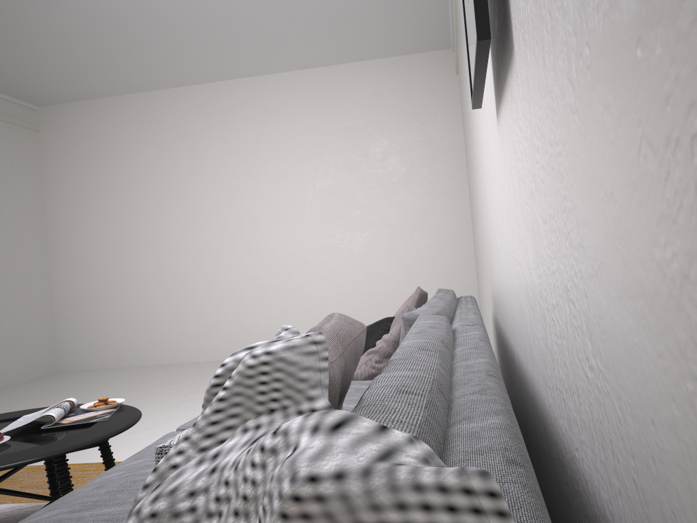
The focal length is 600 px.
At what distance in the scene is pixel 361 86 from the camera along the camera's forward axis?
6.73 m

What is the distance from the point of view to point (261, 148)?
6.90 metres

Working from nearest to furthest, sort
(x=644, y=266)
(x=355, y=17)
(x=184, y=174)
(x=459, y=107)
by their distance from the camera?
(x=644, y=266)
(x=355, y=17)
(x=459, y=107)
(x=184, y=174)

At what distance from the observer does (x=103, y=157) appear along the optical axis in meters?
7.19

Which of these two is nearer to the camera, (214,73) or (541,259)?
(541,259)

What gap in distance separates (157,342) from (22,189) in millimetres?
2345

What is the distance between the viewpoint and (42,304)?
712 cm

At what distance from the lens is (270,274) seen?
690 cm

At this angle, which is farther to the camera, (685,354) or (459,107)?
(459,107)

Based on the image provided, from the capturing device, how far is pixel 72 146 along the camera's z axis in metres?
7.25

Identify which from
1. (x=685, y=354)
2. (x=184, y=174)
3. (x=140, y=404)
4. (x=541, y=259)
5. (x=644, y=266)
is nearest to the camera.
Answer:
(x=685, y=354)

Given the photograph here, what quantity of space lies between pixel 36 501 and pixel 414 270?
4528mm

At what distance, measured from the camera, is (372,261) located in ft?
22.1

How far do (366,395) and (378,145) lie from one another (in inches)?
241

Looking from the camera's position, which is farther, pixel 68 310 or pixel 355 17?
pixel 68 310

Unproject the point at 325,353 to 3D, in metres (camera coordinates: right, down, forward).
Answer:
(-0.06, 0.11, 0.73)

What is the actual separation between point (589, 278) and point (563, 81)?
0.78ft

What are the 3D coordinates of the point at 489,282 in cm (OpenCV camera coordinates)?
(65, 11, 333)

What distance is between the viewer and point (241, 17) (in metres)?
5.32

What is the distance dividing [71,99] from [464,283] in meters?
5.07

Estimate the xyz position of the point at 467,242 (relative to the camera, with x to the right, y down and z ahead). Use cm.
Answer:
(103, -21, 657)

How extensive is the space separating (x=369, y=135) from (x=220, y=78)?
184 centimetres

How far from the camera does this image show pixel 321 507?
426 millimetres
